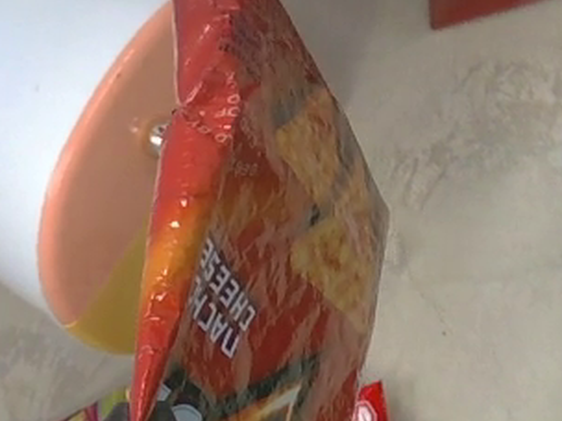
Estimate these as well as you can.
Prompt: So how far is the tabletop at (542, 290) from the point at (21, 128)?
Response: About 13.9 inches

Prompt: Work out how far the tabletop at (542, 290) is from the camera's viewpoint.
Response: About 19.9 inches

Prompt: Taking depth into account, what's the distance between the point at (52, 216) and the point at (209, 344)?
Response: About 8.4 inches

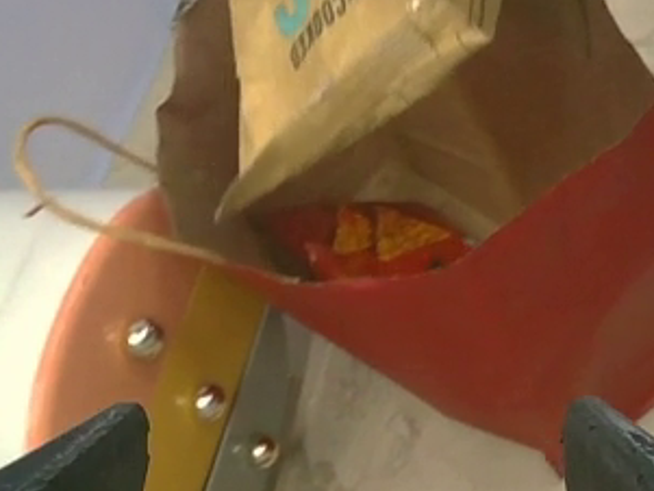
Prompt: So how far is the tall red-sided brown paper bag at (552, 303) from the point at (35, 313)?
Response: About 9.6 inches

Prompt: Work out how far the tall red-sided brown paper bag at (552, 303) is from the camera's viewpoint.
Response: About 15.2 inches

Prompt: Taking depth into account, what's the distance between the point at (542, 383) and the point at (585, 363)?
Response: About 1.2 inches

